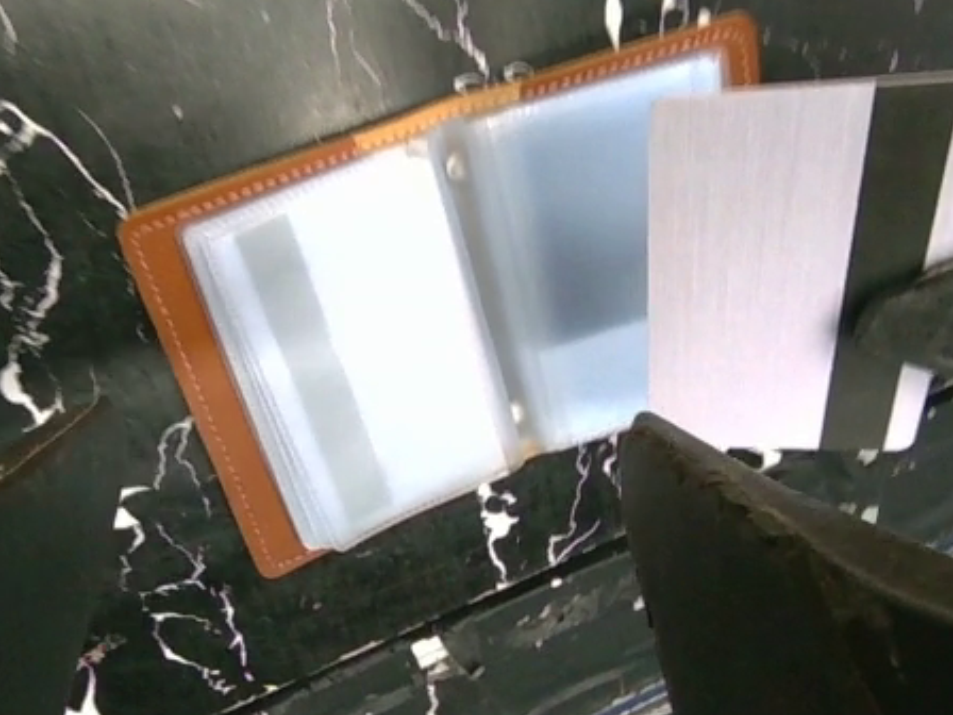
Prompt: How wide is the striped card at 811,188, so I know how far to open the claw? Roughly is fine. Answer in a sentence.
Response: It measures about 51 millimetres.

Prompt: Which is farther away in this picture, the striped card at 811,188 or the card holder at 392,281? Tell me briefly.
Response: Probably the card holder.

